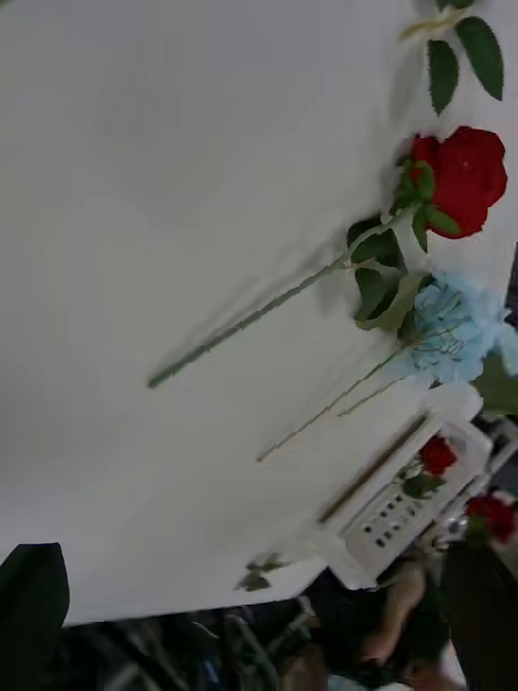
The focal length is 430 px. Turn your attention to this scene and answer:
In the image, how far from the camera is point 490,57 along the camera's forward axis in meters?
0.284

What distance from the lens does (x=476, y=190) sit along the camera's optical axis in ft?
1.010

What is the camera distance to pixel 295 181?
27.9 cm

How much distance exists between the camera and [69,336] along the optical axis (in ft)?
0.799

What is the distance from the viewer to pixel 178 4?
0.594ft

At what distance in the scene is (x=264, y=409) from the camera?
43.2 cm

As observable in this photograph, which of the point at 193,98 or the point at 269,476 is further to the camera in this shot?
the point at 269,476

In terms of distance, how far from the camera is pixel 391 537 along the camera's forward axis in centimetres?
96.0

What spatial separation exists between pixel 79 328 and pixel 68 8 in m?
0.150

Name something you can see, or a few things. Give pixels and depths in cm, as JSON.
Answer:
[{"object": "red flower", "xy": [438, 454], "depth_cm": 84.0}]

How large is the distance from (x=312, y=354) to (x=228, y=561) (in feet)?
1.292

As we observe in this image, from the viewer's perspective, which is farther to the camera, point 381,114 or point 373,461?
point 373,461

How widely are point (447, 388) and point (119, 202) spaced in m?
0.764

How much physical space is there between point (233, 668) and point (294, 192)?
1.510m

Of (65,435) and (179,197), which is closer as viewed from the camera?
(179,197)

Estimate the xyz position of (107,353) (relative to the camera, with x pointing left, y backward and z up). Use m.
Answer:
(0.095, -0.268, -0.005)

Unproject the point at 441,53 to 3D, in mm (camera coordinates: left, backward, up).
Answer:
(-118, -267, 187)

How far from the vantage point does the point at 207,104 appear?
0.214 meters
